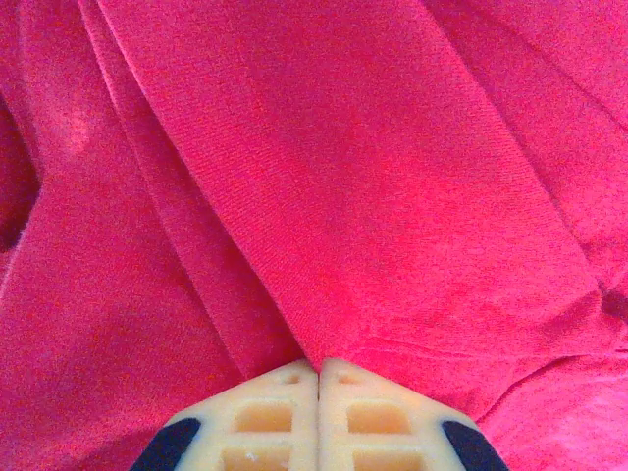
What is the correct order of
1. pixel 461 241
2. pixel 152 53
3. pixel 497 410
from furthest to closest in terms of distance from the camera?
1. pixel 497 410
2. pixel 461 241
3. pixel 152 53

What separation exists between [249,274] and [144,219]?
0.083 feet

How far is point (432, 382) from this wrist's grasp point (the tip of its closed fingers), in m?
0.035

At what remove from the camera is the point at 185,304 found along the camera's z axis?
8.8 cm

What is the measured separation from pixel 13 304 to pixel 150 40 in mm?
62

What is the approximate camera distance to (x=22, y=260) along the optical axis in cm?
8.0

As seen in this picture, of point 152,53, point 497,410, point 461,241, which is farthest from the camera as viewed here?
point 497,410

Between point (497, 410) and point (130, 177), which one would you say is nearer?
point (130, 177)

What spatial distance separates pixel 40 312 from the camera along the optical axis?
0.083m

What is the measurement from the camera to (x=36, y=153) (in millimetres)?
79

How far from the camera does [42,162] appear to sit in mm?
79

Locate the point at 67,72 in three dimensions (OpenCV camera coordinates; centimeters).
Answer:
(-4.8, -3.2, 7.4)

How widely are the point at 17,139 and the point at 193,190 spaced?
1.48 inches

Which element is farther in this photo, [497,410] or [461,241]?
[497,410]

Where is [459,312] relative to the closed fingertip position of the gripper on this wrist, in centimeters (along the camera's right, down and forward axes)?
(3.6, -1.0, 0.2)

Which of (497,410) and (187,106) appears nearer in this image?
(187,106)

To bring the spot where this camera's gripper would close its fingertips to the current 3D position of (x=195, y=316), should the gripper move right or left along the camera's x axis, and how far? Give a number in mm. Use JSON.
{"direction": "left", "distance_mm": 28}

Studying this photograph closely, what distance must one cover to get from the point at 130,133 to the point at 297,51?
3.6cm

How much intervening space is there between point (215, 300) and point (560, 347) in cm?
9.4

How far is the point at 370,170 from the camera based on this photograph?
83 millimetres

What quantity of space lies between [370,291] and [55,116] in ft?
0.248

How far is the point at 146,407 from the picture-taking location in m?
0.092

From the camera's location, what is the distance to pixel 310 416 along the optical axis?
6.5cm

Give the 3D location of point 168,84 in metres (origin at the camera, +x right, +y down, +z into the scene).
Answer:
(-0.027, -0.028, 0.070)

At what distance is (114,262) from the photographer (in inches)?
3.26

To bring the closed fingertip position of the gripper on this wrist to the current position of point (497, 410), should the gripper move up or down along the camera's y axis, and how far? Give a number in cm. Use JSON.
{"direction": "down", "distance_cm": 2.6}

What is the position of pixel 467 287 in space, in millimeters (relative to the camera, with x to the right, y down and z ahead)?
(38, 13, 95)
